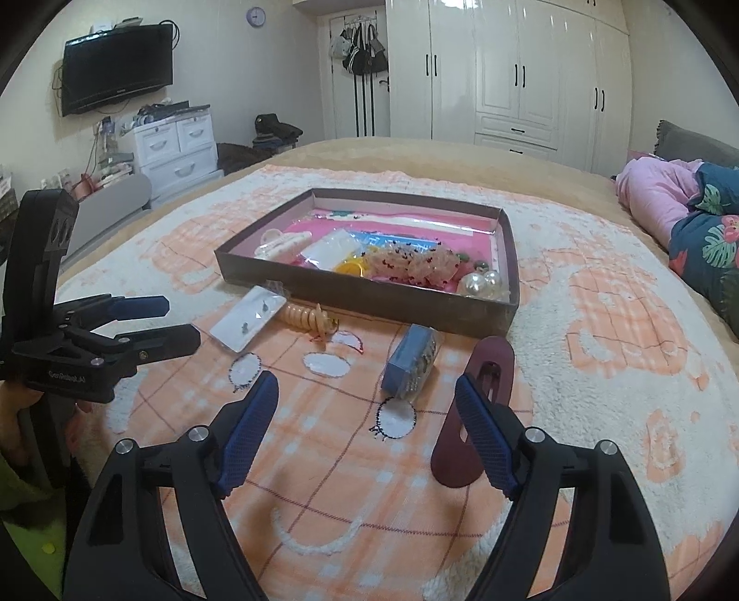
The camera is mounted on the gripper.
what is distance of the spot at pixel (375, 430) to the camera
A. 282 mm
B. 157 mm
B

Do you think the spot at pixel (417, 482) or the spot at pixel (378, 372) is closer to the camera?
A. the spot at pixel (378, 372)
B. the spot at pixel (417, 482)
B

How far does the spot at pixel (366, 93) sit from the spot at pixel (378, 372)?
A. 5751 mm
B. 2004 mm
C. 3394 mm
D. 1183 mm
C

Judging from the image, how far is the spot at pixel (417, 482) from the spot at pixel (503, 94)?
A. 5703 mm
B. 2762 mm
B

